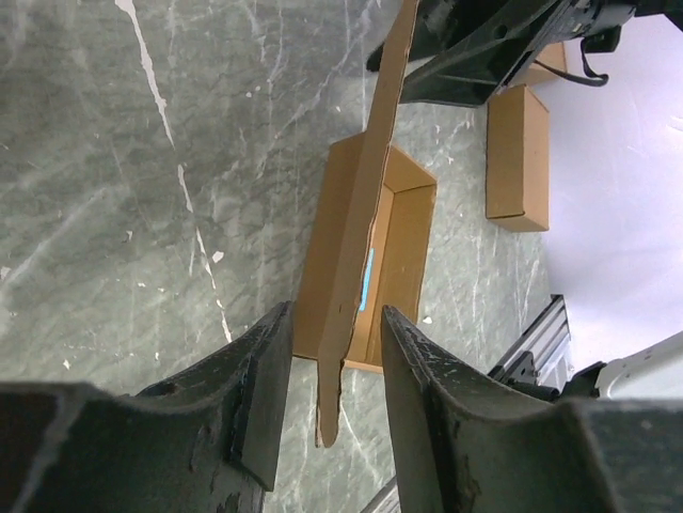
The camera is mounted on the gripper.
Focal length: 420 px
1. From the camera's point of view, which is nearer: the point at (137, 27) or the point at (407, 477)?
That's the point at (407, 477).
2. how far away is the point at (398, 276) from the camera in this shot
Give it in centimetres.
The camera is 38.4 centimeters from the point at (398, 276).
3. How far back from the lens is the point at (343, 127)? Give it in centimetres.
37.4 centimeters, roughly.
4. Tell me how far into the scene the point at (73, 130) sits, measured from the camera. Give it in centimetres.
22.4 centimeters from the camera.
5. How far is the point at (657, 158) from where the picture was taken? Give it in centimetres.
61.6 centimeters.
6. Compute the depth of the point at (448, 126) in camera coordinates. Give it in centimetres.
Close to 50.4 centimeters.
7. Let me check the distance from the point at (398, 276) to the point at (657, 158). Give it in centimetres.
Best guess: 50.7 centimeters.
